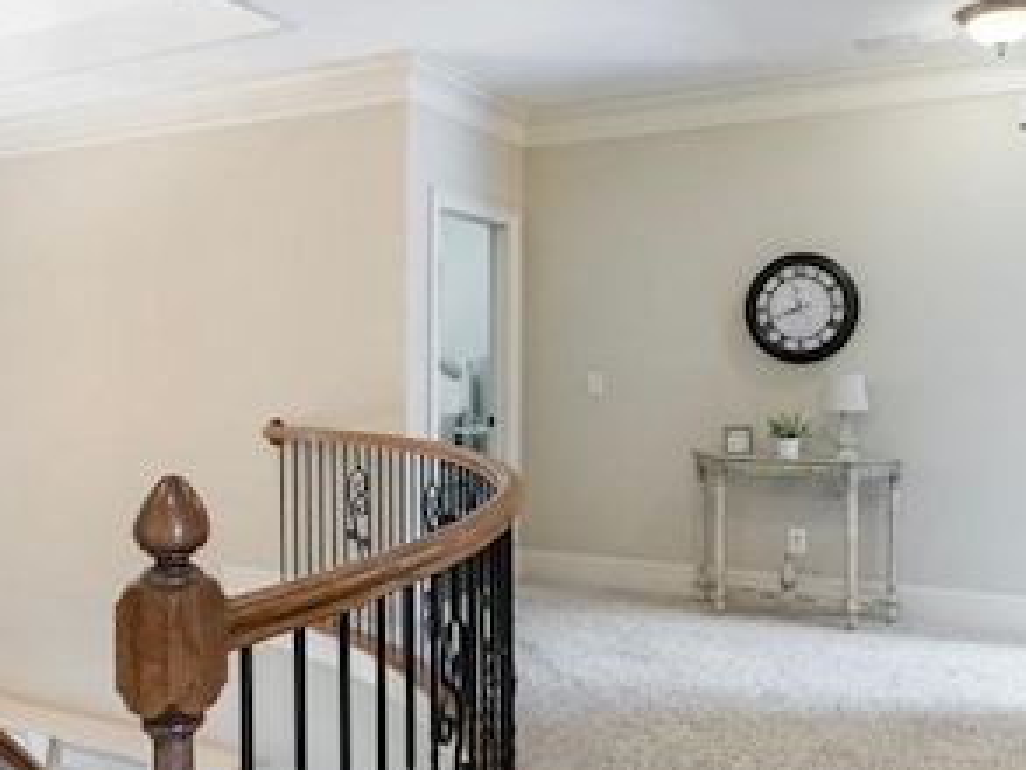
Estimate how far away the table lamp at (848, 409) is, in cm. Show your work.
Opposite edges: (850, 372), (850, 458)
True size: about 38.4 cm
Size in pixels = 458 - 372 = 86 px
Focal length: about 1080 px
Distance = focal length * true size / size in pixels = 1080 * 38.4 / 86 = 482.2 cm
